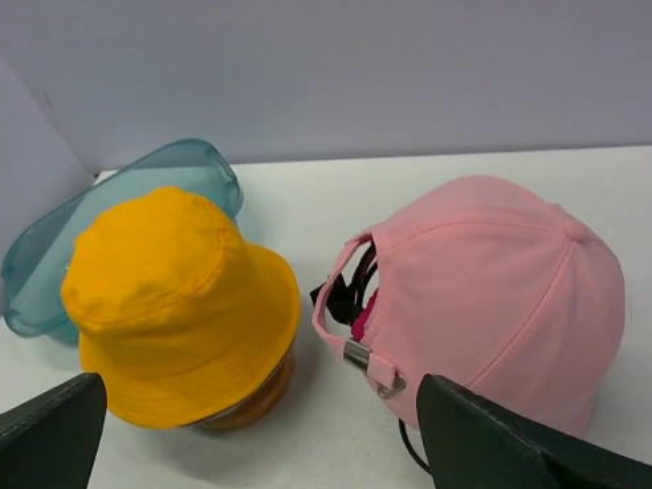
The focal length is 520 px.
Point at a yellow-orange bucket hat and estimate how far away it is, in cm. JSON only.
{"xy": [182, 309], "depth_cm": 42.4}
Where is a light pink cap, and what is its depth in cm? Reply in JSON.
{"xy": [500, 298], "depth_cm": 28.4}
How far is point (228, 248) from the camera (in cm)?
44.5
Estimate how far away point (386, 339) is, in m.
0.329
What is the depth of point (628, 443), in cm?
42.6
